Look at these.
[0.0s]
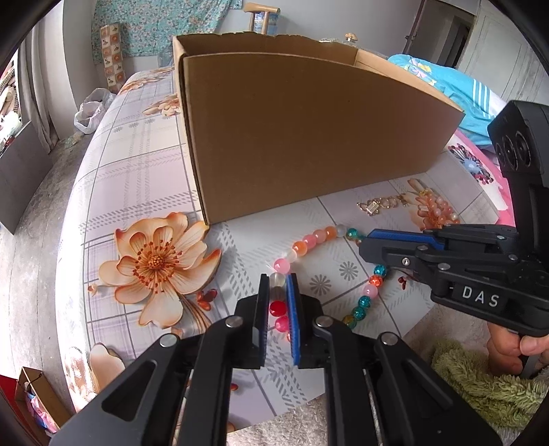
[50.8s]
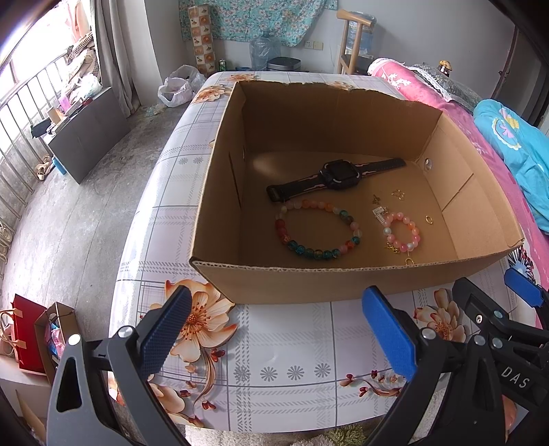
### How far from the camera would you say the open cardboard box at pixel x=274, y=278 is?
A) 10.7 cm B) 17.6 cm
A

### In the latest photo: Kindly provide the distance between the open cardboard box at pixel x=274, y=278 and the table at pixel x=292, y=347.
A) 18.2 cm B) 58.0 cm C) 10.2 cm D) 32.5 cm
C

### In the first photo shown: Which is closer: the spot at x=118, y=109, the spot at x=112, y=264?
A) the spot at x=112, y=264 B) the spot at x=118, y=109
A

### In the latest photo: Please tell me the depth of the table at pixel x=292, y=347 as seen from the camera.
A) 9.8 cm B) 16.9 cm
B

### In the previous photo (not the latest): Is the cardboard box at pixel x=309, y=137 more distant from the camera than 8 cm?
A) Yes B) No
A

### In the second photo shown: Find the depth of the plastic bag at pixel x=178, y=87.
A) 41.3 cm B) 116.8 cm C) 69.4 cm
B

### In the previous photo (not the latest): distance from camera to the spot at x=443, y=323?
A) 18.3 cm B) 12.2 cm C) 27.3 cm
B

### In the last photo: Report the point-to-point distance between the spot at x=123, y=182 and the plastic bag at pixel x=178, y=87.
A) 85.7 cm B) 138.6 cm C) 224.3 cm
A

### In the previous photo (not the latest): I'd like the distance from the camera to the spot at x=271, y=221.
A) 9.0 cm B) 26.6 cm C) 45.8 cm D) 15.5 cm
D

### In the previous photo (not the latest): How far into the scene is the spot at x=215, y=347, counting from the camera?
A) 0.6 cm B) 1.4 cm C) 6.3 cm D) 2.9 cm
C

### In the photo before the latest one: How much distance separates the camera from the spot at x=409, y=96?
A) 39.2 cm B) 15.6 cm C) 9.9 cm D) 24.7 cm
C

